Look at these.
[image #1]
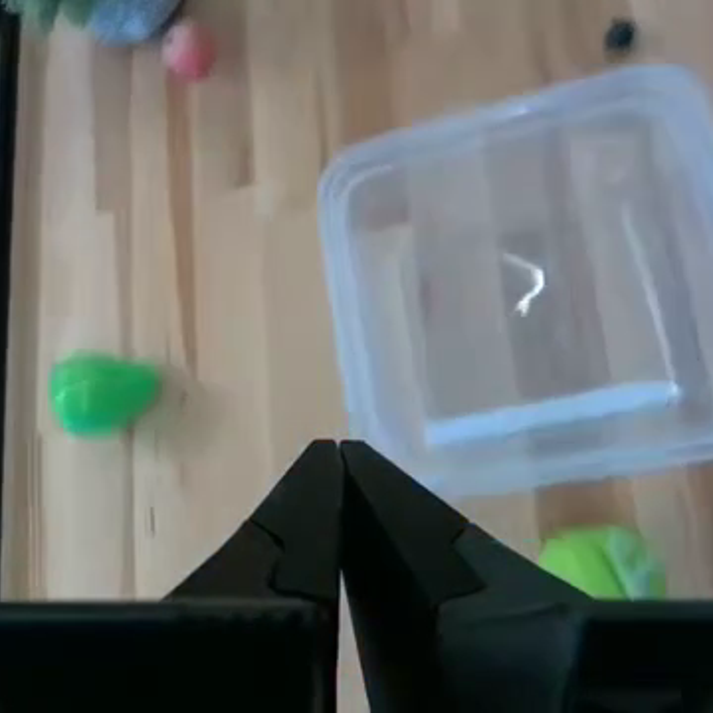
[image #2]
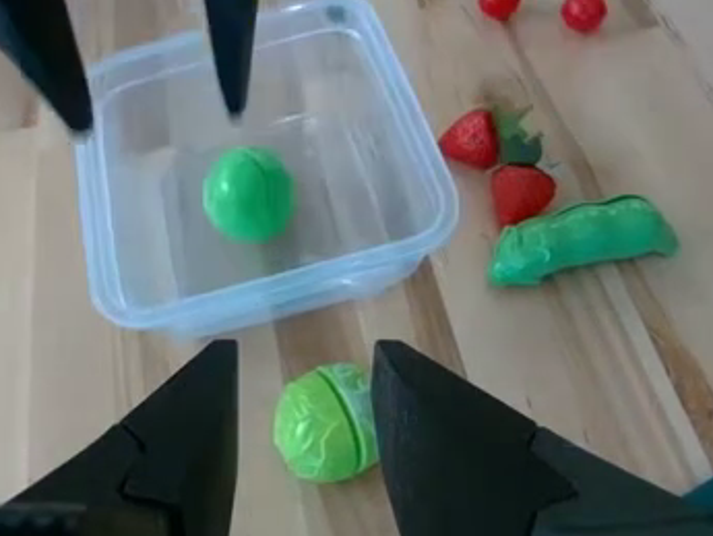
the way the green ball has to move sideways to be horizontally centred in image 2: right.
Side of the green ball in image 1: left.
